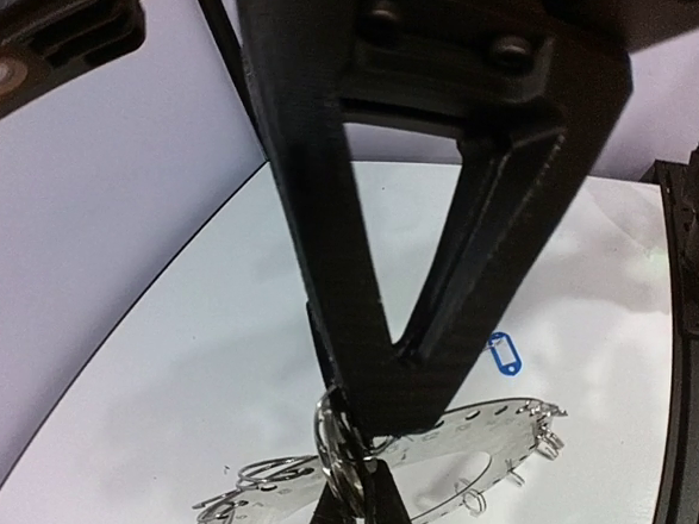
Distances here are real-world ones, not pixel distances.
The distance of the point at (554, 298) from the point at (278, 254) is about 37 centimeters.
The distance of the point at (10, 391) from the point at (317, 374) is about 48 centimeters.
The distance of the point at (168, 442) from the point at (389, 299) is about 29 centimeters.
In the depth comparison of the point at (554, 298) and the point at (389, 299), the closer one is the point at (554, 298).
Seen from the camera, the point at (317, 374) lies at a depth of 40 centimeters.
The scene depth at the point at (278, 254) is 57 centimeters.
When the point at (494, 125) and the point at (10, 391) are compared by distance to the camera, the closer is the point at (494, 125).
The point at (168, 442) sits 39 centimeters from the camera.
